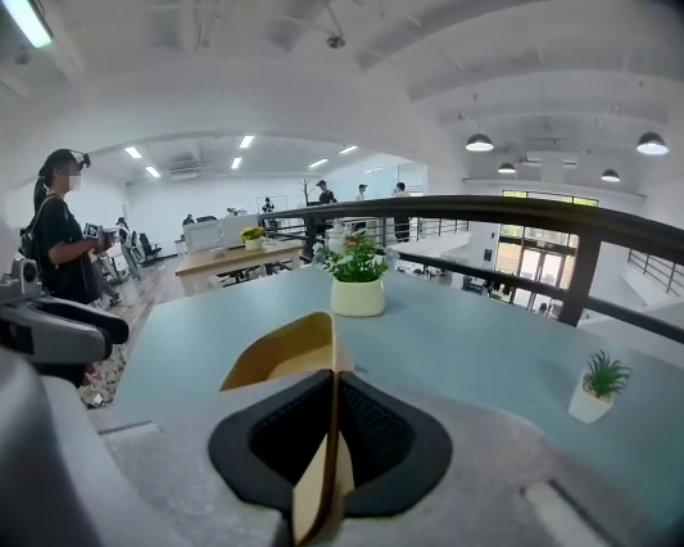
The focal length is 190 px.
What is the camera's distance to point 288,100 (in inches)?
86.33

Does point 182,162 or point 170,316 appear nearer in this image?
point 170,316

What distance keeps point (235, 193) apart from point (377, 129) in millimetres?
4131

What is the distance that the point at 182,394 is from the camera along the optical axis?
211 millimetres

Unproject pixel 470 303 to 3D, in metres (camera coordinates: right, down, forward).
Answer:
(0.317, 0.074, 0.427)

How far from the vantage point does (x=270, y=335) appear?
7.18 inches

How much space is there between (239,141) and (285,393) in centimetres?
543.6

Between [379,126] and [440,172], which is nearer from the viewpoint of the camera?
[379,126]

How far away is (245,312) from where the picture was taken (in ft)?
1.49

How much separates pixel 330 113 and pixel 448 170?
3.77 meters

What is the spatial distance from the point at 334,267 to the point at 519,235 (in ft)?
21.84

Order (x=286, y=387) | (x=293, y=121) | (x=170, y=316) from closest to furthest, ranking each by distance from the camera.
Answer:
(x=286, y=387), (x=170, y=316), (x=293, y=121)

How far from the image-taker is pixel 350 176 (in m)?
5.26

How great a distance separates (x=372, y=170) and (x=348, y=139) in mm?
2338

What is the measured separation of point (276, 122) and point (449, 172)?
15.330ft

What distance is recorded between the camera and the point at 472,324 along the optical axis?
1.147 ft

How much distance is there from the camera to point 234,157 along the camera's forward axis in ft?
14.58

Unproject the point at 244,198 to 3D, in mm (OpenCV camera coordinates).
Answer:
(-2770, -2147, 4993)

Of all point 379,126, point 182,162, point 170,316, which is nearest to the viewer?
point 170,316

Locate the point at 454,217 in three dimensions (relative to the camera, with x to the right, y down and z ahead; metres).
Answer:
(0.357, -0.177, 0.554)

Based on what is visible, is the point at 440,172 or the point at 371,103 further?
the point at 440,172

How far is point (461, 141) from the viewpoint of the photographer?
4203 millimetres

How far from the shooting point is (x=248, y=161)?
14.927ft
